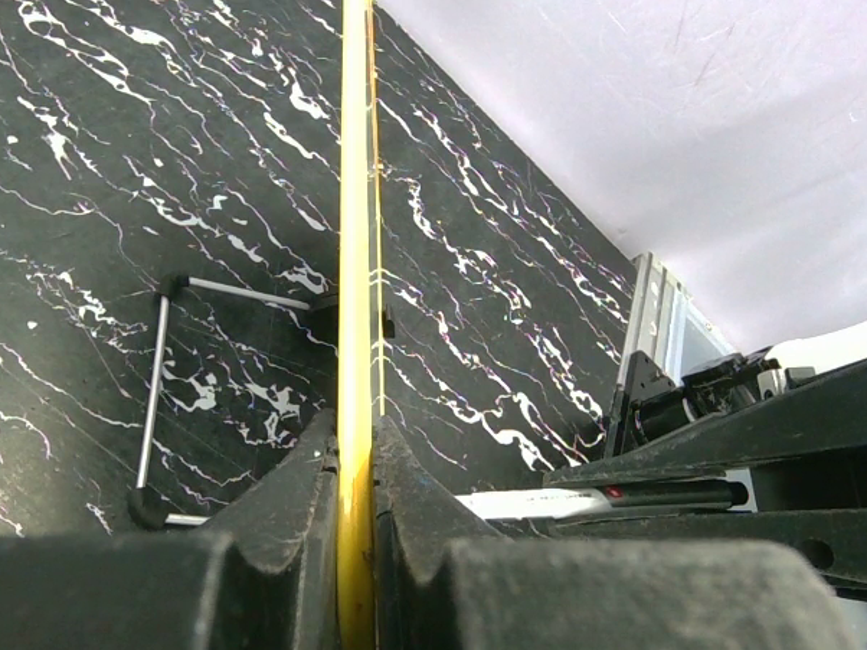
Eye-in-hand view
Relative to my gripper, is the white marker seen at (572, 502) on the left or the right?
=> Easy: right.
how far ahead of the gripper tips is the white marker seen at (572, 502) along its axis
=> Around 1.5 centimeters forward.
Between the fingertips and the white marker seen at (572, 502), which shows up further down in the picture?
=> In the picture, the white marker seen at (572, 502) appears further down.
